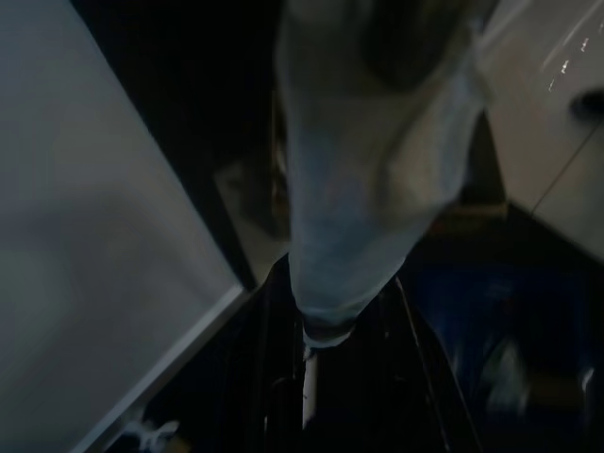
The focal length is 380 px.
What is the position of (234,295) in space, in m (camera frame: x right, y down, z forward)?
(-0.140, 0.137, 0.771)

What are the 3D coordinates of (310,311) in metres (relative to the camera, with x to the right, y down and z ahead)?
(0.001, 0.017, 0.077)

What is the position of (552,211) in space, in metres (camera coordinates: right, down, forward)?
(0.599, -0.042, 0.896)

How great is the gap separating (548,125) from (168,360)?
1083 mm

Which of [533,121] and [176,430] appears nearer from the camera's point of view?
[176,430]

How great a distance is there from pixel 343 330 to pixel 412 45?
2.21 inches

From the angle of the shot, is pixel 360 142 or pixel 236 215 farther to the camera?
pixel 236 215

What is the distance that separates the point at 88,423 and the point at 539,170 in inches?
43.82

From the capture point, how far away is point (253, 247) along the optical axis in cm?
85.6

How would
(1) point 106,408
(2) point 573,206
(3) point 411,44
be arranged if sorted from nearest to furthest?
(3) point 411,44
(1) point 106,408
(2) point 573,206

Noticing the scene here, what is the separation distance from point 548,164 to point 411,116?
1077 mm

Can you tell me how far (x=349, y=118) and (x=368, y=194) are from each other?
0.01 m

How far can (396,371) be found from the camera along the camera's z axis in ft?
0.23

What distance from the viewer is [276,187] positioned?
0.76 m

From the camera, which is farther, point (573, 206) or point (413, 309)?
point (573, 206)

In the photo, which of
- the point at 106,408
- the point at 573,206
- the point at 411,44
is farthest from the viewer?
the point at 573,206

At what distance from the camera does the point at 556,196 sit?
2.986 feet

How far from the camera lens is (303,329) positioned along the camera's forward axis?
0.251 ft

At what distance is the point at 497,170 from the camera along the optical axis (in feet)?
2.48

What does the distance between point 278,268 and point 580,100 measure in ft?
4.03

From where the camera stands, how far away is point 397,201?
67 mm

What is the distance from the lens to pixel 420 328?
7.3cm

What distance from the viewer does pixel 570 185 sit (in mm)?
921
